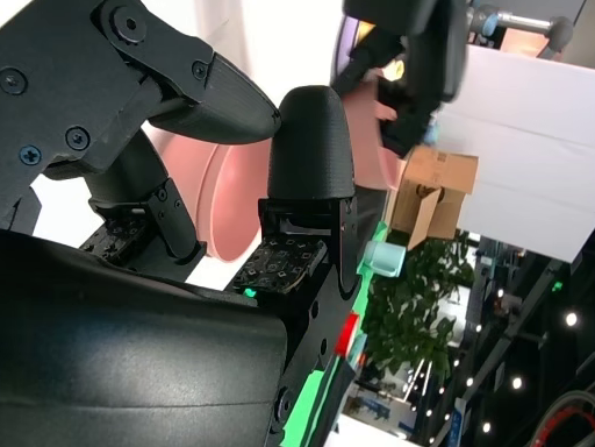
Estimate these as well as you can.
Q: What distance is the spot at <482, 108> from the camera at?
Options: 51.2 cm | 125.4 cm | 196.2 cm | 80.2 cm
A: 196.2 cm
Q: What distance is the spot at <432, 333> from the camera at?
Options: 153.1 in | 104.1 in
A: 153.1 in
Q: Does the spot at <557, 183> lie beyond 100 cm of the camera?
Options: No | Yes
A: Yes
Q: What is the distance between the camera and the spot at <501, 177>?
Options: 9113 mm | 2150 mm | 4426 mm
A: 2150 mm
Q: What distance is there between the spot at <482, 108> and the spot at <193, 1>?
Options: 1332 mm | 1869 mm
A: 1869 mm
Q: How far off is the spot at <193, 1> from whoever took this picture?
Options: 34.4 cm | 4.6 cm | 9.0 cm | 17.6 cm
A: 34.4 cm
